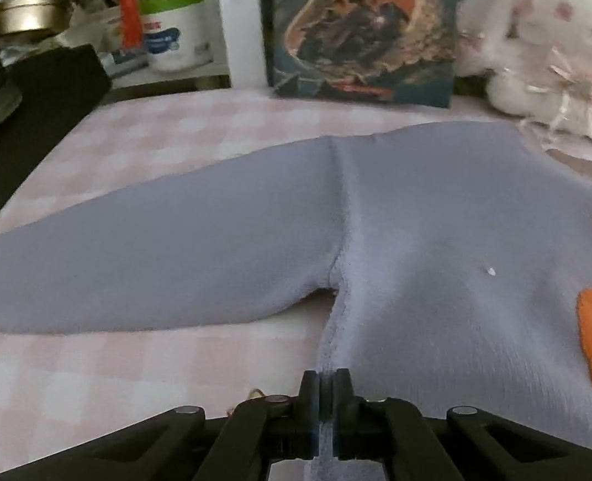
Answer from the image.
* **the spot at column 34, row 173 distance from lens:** 33.4 cm
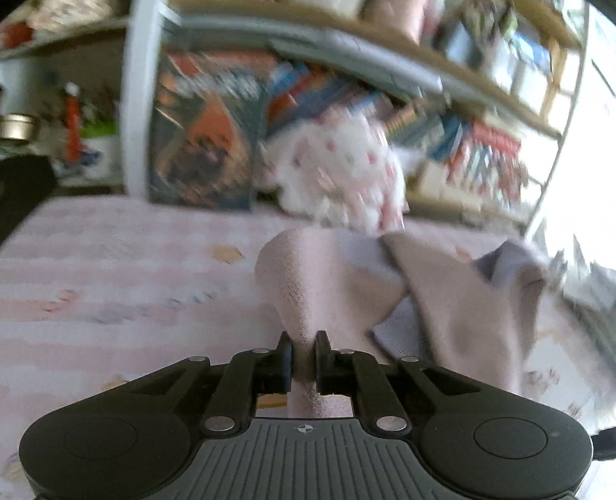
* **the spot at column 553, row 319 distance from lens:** 35.8 cm
